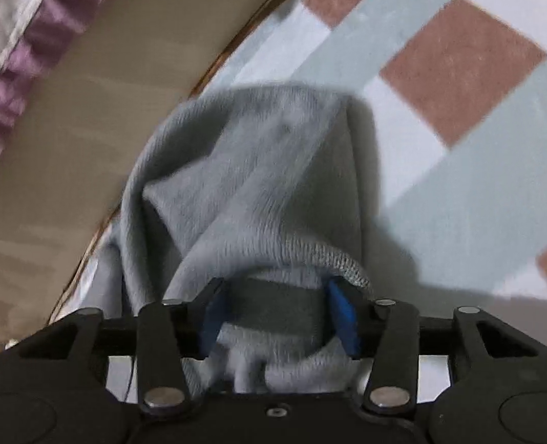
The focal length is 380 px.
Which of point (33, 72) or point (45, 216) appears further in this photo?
point (45, 216)

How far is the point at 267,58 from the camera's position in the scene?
11.37 inches

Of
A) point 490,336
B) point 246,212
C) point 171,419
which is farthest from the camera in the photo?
point 246,212

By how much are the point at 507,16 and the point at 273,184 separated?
144 millimetres

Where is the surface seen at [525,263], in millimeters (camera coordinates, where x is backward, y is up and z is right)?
(-121, -17, 94)

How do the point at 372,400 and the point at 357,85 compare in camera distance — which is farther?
the point at 357,85

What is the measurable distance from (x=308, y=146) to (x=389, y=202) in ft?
0.158

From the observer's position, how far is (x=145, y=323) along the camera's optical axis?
8.7 cm

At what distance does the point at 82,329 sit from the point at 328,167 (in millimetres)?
117

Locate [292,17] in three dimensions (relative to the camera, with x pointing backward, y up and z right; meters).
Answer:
(-0.280, 0.166, 0.015)

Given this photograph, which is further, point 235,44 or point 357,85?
point 235,44

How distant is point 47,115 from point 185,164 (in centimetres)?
24.0

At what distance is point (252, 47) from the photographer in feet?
1.021

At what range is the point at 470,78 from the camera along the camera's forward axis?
15.5 centimetres

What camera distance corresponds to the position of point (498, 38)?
5.74 inches

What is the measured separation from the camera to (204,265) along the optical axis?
14.1 centimetres

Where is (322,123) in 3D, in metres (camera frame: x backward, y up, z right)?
(-0.170, 0.045, 0.022)

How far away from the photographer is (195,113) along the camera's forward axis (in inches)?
7.87

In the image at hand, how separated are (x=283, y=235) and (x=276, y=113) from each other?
0.082 metres

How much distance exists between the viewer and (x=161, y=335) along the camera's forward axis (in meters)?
0.082

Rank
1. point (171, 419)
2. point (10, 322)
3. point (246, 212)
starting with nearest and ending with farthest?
point (171, 419) < point (246, 212) < point (10, 322)

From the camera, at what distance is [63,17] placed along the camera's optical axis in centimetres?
24.5

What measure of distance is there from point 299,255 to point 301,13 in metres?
0.226
